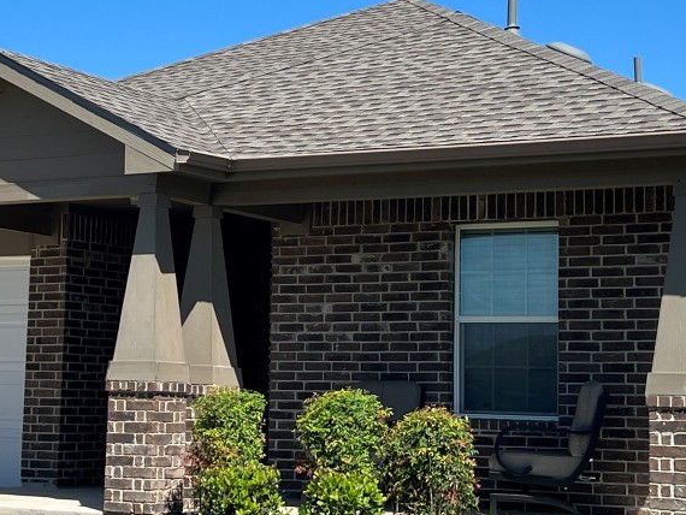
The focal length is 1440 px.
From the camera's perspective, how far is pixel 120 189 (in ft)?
40.7

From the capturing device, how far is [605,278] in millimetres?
12991

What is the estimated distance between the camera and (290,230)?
14222 mm

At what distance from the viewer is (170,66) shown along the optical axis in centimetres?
1714

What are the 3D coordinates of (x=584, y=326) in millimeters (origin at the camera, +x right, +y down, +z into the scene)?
(2131, 609, 13027)

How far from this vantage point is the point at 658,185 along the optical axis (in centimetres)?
1172

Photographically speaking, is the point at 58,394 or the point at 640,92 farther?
the point at 58,394

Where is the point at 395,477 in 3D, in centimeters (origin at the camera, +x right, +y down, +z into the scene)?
(41, 172, 1145)

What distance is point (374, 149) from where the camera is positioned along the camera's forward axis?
39.1ft

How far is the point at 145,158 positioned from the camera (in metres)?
12.0

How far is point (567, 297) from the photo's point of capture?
13.1 meters

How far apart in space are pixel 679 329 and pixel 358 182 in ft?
9.78

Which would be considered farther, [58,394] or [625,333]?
[58,394]

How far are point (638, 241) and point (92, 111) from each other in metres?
4.91

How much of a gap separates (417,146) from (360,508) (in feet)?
9.64

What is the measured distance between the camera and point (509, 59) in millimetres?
14077

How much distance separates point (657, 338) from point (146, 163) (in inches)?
171

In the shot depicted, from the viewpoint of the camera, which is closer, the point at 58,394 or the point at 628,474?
the point at 628,474

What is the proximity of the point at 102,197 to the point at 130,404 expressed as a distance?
1.84 m

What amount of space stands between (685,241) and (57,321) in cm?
746

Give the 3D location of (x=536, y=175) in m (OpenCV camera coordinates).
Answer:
(1.55, -0.67, 11.77)
